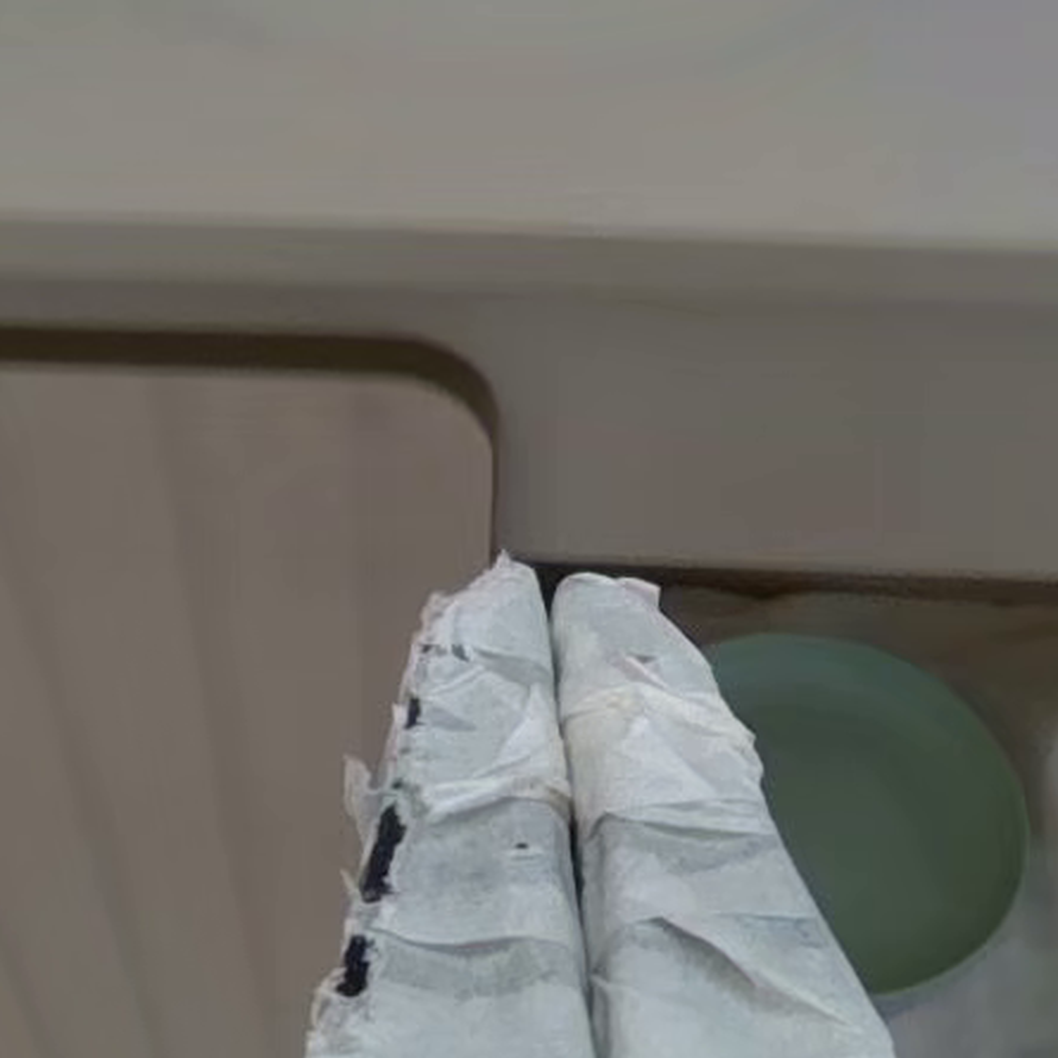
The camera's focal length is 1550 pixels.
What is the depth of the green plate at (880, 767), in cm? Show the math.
True size ≈ 17.3 cm
Endpoints: (814, 635), (973, 954)
Size in pixels = sqrt((973 - 814)^2 + (954 - 635)^2) = 356 px
Depth = focal length * true size / size in pixels = 1550 * 17.3 / 356 = 75.3 cm
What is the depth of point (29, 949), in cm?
52.0
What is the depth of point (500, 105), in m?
0.335
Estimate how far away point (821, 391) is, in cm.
33.4
